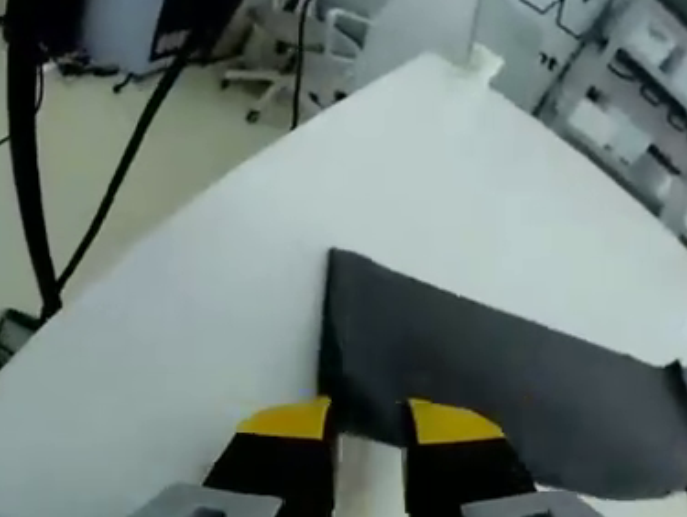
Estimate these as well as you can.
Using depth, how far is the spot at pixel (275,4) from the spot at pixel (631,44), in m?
Estimated: 1.9 m.

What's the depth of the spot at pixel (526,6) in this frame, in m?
1.8 m or so.

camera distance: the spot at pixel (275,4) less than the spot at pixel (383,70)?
yes

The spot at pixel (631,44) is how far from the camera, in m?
1.3 m or so.

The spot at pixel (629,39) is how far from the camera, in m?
Around 1.3 m.

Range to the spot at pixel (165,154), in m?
It's 1.4 m away.

